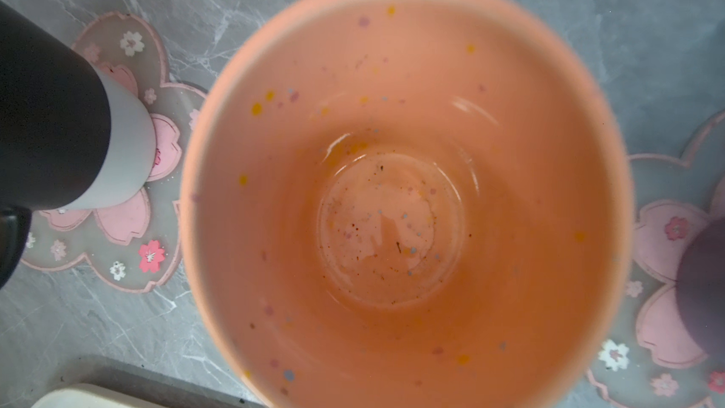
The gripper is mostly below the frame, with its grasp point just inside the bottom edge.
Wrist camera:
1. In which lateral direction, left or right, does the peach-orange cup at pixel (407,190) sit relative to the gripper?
For the peach-orange cup at pixel (407,190), it's right.
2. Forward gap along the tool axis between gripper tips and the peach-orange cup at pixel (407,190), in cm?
5.9 centimeters more.
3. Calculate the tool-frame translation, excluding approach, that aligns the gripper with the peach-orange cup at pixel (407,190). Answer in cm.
The gripper should go 2.4 centimeters to the right and 4.6 centimeters up.
